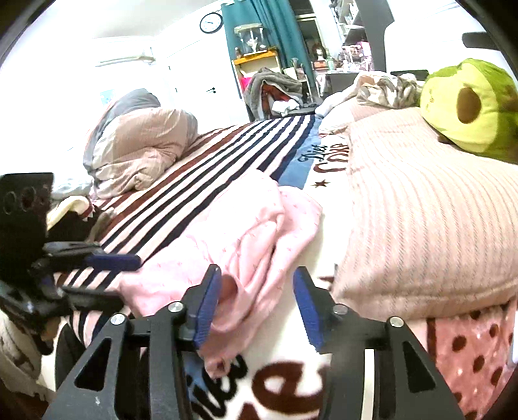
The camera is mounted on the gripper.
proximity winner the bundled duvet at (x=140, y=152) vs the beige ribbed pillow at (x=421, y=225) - The beige ribbed pillow.
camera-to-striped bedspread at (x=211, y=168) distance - 66 centimetres.
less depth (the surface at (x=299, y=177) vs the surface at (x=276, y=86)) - The surface at (x=299, y=177).
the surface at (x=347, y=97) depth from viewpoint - 77 centimetres.
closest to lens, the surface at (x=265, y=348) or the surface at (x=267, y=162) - The surface at (x=265, y=348).
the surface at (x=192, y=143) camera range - 108 centimetres.
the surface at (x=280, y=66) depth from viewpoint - 212 centimetres.
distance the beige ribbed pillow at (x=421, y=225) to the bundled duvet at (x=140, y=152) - 92 centimetres.
